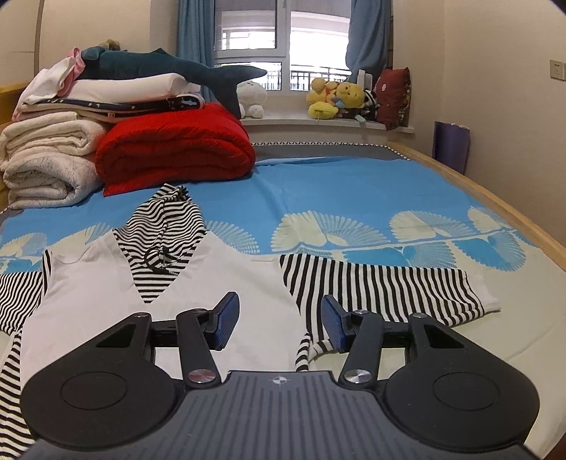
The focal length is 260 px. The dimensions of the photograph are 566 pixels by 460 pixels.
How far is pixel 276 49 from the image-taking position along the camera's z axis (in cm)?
174.5

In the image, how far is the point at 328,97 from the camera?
133.5 centimetres

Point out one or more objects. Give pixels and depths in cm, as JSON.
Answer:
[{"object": "blue-and-cream bedsheet", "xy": [353, 191], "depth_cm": 80.8}, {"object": "plush shark", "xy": [169, 69], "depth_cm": 80.8}, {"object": "wooden bed rail", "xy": [495, 197], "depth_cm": 71.2}, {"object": "folded red blanket", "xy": [173, 145], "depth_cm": 76.2}]

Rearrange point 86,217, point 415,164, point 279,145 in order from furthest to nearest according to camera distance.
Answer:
1. point 279,145
2. point 415,164
3. point 86,217

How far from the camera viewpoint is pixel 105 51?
0.74 meters

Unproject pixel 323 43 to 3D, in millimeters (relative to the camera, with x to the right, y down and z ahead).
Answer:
(360, -1615, 1745)

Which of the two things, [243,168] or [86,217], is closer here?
[86,217]

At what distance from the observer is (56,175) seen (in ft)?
2.25

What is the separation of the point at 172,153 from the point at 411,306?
79.1 cm

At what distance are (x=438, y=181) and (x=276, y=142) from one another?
810 mm

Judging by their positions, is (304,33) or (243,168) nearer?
(243,168)

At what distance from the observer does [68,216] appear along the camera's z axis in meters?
0.67

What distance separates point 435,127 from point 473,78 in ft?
1.33

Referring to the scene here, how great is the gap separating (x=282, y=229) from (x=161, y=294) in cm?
31.1

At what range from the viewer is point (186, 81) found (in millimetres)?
852

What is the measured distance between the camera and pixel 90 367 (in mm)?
50

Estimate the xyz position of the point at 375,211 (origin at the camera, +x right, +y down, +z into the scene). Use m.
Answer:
(0.259, -0.072, 0.687)

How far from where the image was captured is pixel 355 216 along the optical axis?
661mm
